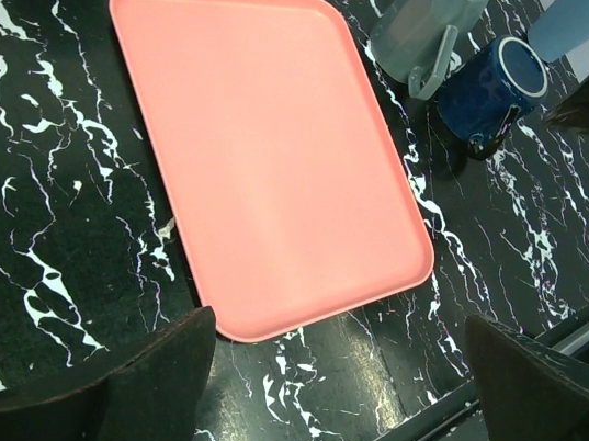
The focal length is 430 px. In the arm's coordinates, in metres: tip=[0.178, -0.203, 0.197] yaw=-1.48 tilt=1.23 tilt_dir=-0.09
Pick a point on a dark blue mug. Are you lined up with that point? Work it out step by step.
Dark blue mug: at (501, 86)
Where the gripper would land if lowered vertically: (224, 364)
Error right in the picture ≈ 0.224 m
Error up in the picture ≈ 0.276 m
Picture right, in the arm's axes = (cos(yaw), sin(yaw)) = (cos(-1.48), sin(-1.48)) = (0.091, -0.996)
Picture up, in the arm's axes = (-sin(yaw), cos(yaw)) = (0.996, 0.091)
Move = error right · picture right + error up · picture up = 0.224 · (0.091, -0.996) + 0.276 · (0.996, 0.091) = (0.295, -0.198) m
Target = tip + move = (0.178, -0.203) + (0.295, -0.198) = (0.473, -0.401) m
Distance to move = √(0.295² + (-0.198)²) = 0.355 m
Lined up (within 0.02 m)? 0.355 ≥ 0.02, so no
